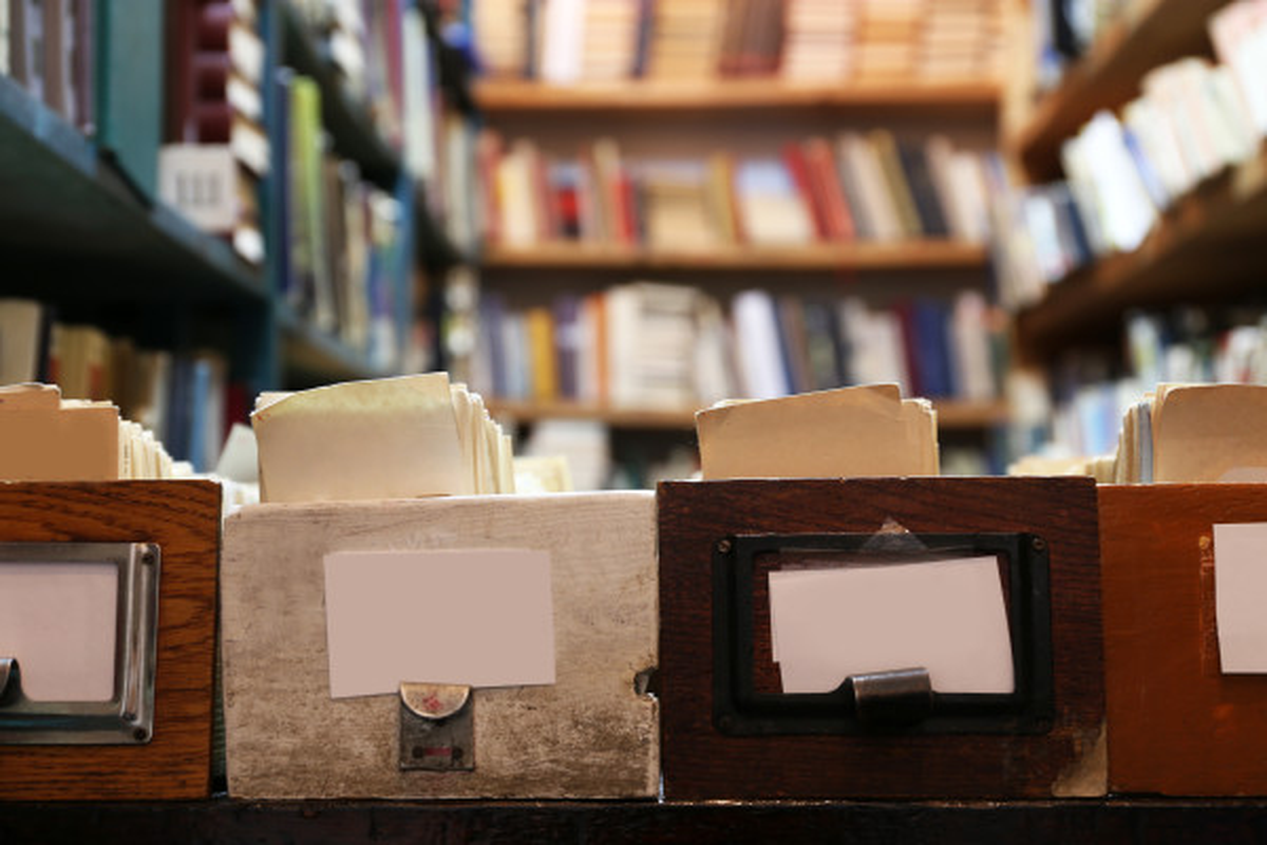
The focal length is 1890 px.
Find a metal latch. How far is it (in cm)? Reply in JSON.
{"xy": [892, 698], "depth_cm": 64.5}
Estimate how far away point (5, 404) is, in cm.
67.0
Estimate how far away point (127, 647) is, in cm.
65.4
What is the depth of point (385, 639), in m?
0.656
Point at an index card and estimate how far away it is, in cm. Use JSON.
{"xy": [894, 624], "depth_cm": 65.3}
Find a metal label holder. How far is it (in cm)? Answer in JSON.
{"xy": [902, 685], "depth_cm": 64.6}
